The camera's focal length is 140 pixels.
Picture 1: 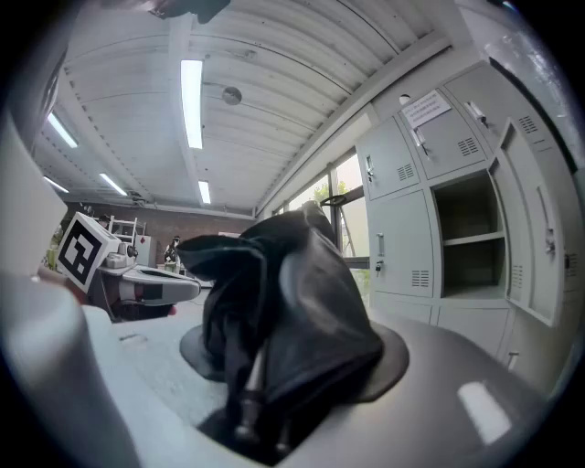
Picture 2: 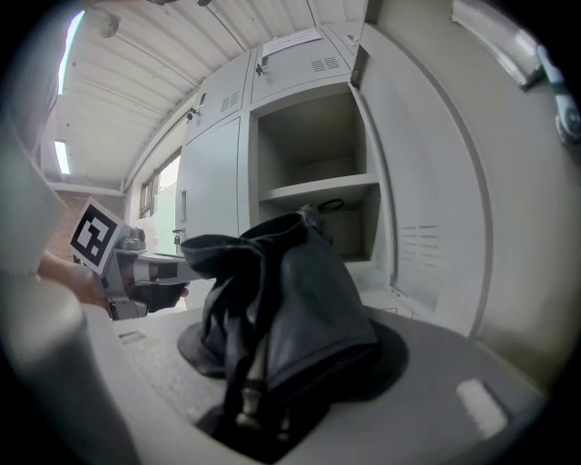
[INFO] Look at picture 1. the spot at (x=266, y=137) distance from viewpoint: 197cm
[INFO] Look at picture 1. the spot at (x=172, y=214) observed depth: 353cm
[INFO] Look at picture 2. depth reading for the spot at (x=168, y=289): 15cm
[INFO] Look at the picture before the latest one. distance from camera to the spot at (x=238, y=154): 228cm
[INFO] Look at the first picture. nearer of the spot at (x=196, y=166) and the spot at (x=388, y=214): the spot at (x=388, y=214)
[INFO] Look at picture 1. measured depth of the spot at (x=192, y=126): 122cm
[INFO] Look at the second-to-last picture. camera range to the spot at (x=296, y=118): 163cm
